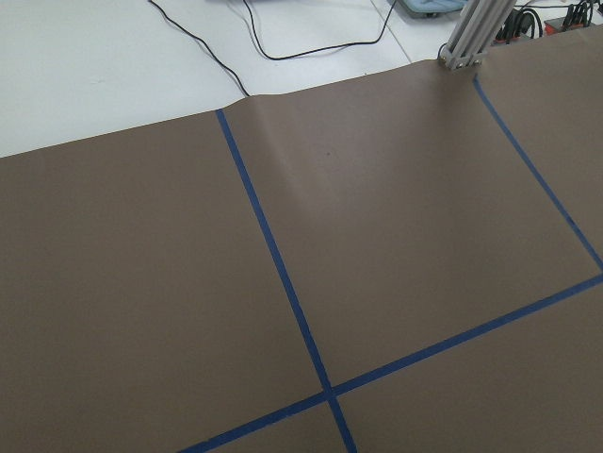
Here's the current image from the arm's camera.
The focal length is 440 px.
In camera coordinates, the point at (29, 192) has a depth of 525 millimetres.
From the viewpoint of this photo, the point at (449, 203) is 587 millimetres away.
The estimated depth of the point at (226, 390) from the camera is 457 millimetres.
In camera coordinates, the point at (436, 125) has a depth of 643 millimetres.
